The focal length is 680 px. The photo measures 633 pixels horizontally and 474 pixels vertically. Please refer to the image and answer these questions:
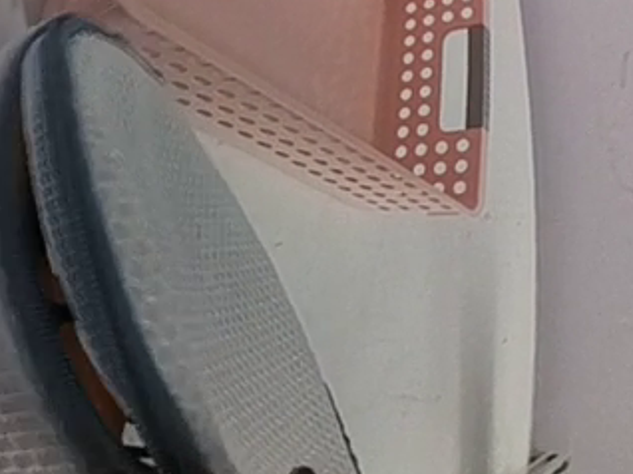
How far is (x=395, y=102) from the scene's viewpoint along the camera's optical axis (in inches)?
19.07

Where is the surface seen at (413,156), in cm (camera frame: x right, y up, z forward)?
(6.7, 5.4, 46.5)

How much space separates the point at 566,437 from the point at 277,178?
543 millimetres

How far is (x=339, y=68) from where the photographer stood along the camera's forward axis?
455 mm

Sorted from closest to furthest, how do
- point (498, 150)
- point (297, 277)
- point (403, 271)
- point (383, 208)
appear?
point (297, 277) → point (383, 208) → point (403, 271) → point (498, 150)

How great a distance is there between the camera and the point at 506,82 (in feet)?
2.281

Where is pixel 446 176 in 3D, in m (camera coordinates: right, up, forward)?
(0.086, 0.039, 0.445)

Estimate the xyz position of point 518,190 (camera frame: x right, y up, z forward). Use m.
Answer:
(0.214, 0.045, 0.700)

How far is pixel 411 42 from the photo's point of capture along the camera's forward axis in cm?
49.0

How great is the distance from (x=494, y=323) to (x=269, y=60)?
1.210ft

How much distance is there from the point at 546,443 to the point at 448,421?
26.8 cm

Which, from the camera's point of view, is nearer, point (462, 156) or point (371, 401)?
point (462, 156)

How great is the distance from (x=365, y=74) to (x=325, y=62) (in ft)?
0.151

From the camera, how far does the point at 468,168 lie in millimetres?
437

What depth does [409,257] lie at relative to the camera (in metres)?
0.517

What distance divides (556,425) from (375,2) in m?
0.534

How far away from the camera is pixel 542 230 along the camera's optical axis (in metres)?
0.781

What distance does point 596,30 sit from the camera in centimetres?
74.0

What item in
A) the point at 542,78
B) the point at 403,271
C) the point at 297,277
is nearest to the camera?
the point at 297,277

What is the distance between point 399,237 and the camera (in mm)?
509

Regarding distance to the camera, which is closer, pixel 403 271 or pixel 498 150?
pixel 403 271

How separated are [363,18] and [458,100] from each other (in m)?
0.096
